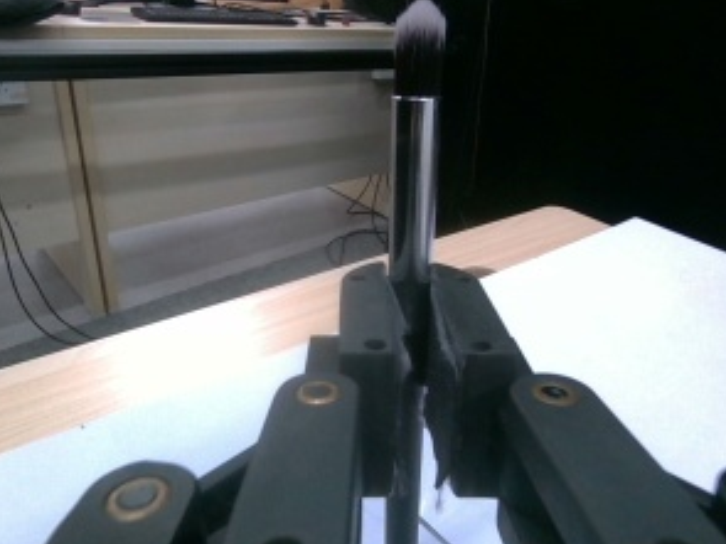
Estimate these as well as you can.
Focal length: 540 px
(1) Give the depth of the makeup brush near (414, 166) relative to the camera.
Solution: 3.6in
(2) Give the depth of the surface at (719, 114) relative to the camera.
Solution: 43.4in
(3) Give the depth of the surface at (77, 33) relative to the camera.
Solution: 43.7in
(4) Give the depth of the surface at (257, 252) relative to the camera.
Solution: 73.6in
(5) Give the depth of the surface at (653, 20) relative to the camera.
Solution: 46.1in
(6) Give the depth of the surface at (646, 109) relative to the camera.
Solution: 48.1in
